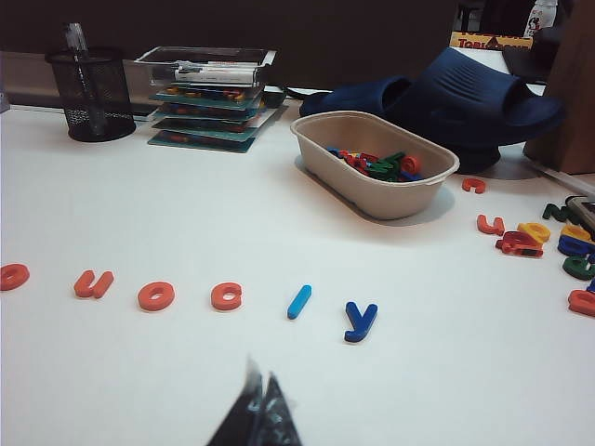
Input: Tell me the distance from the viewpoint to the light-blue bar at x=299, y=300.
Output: about 30.4 cm
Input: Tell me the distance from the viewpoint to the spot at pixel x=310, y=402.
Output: about 24.2 cm
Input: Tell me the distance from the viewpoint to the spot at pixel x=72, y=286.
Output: about 31.8 cm
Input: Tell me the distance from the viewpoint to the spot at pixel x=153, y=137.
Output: about 55.3 cm
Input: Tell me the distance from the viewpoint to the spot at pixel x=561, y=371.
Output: about 26.6 cm
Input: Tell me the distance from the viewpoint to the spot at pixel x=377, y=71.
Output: about 65.1 cm
